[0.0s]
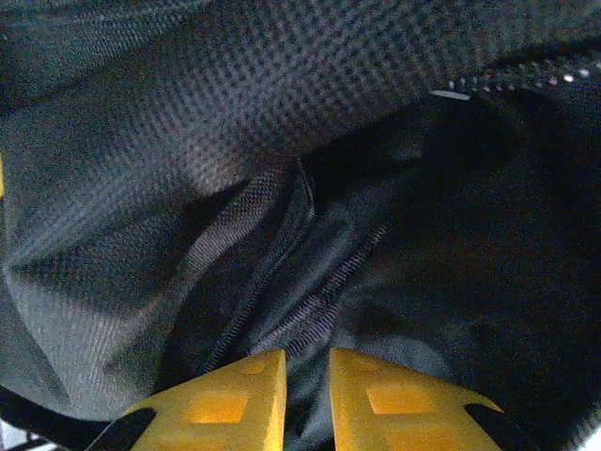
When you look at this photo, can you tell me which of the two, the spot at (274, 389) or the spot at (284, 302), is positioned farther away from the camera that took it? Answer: The spot at (284, 302)
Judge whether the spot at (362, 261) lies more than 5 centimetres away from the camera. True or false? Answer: True
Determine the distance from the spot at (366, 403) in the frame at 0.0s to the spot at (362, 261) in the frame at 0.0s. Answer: 4.9 centimetres
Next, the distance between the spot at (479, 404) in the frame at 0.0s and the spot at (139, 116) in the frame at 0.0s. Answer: 7.8 centimetres
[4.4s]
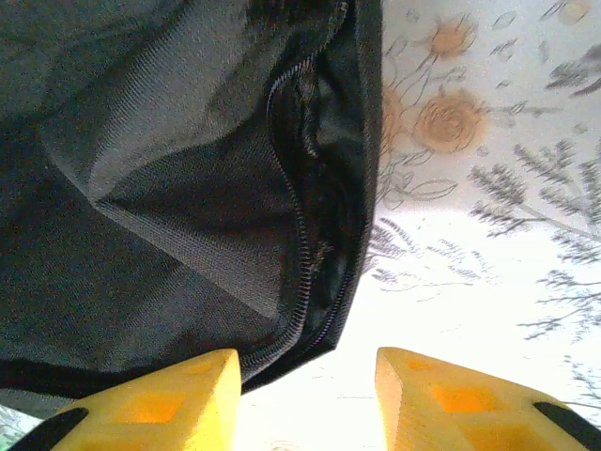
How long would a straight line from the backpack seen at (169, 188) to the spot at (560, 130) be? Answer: 16.2 centimetres
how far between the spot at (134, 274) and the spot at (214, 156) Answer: 8.0 centimetres
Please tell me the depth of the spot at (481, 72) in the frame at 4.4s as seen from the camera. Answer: 16.3 centimetres
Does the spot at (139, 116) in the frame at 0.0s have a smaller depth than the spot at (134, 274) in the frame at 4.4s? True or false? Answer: True
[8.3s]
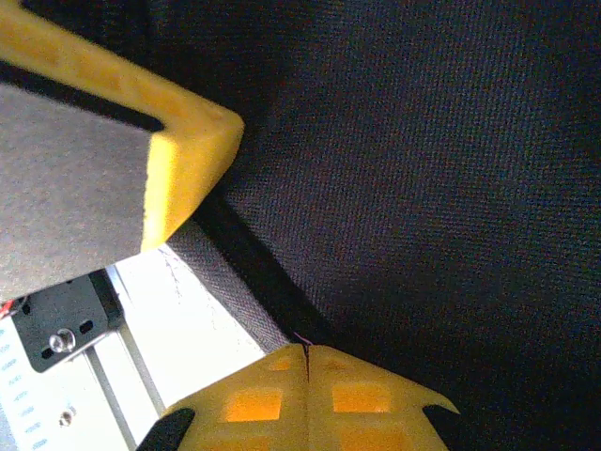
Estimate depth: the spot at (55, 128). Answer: 5.1 centimetres
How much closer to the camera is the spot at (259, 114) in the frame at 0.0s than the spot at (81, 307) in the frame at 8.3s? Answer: 14.7 centimetres
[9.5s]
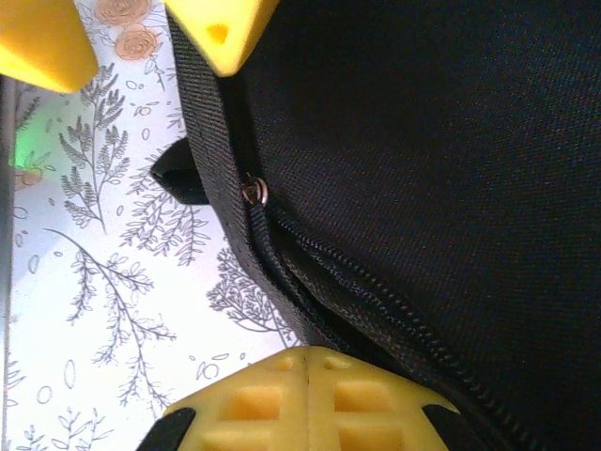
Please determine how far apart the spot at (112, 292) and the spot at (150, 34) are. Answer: 17.0 centimetres
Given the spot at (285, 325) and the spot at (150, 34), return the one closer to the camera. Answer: The spot at (285, 325)
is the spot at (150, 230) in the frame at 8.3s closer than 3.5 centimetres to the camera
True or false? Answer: False
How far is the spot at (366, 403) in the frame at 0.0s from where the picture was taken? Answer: 6.5 centimetres
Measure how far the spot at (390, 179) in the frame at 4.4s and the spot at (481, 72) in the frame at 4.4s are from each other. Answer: 6.1 centimetres
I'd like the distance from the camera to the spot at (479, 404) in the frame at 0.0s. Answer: 6.3 centimetres
